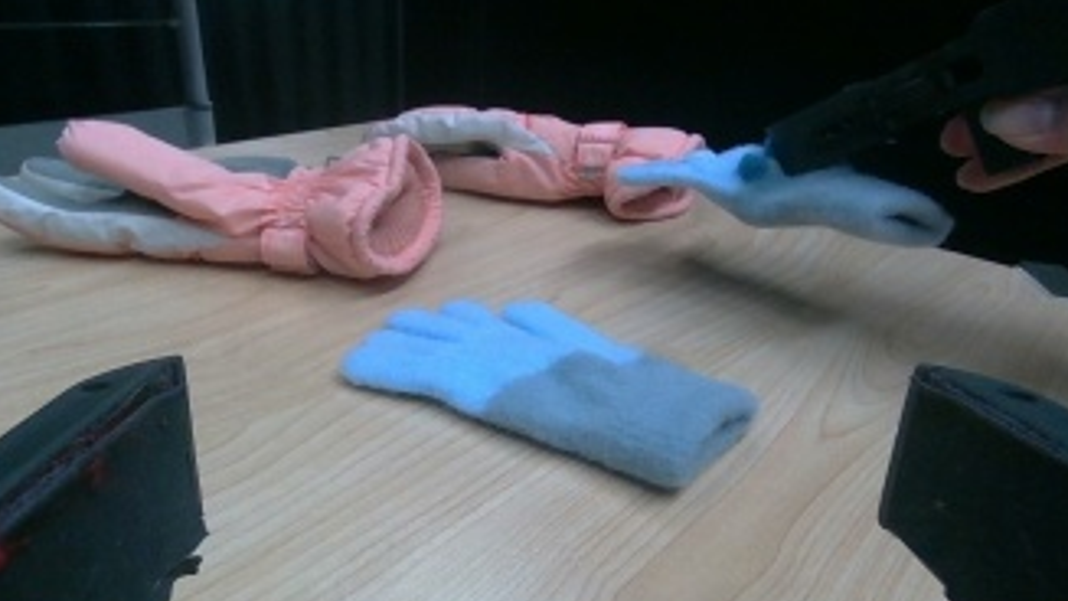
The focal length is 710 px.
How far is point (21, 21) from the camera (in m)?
1.736
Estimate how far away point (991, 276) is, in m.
0.372
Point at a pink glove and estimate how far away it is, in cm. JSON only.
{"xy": [341, 220], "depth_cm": 29.5}
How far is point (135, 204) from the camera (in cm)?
33.1
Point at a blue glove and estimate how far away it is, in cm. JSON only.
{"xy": [837, 197], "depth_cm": 28.2}
